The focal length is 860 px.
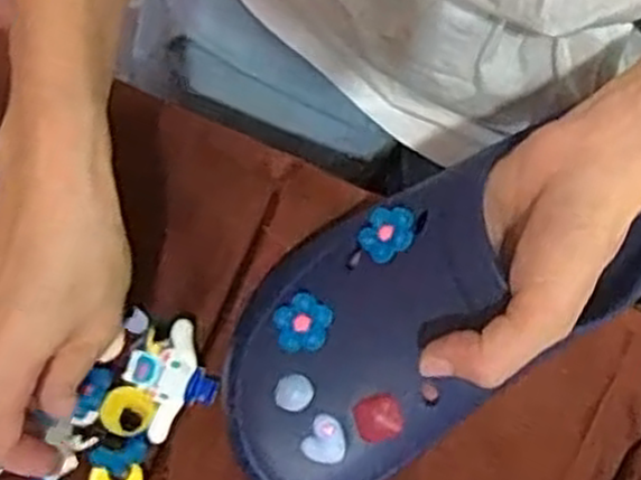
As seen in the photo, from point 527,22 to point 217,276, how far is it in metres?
0.197

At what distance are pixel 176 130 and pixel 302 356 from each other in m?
0.149

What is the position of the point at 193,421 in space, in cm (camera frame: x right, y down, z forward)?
(-5.9, 8.6, 43.2)

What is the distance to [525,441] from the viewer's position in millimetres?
413

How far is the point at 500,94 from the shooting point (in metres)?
0.470

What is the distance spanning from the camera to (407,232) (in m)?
0.364

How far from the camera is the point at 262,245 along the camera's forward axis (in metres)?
0.438

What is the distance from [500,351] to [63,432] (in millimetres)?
231

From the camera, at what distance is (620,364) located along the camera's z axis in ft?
1.353

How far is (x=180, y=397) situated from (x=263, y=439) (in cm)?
7.3

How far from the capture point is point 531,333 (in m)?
0.301

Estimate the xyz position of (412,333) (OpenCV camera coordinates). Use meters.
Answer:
(0.039, 0.039, 0.358)

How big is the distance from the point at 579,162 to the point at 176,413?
0.763ft

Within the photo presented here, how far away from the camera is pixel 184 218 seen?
1.480 feet

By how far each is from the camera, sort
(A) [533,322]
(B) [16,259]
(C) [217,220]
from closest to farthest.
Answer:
(A) [533,322] → (B) [16,259] → (C) [217,220]

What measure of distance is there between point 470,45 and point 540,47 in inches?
1.49

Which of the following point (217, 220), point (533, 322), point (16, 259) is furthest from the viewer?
point (217, 220)

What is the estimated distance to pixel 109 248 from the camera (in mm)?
353

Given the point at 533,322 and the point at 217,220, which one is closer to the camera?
the point at 533,322

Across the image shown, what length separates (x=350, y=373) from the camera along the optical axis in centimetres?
36.6

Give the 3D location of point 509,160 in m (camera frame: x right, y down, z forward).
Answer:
(0.078, -0.033, 0.347)

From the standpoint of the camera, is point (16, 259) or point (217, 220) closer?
point (16, 259)
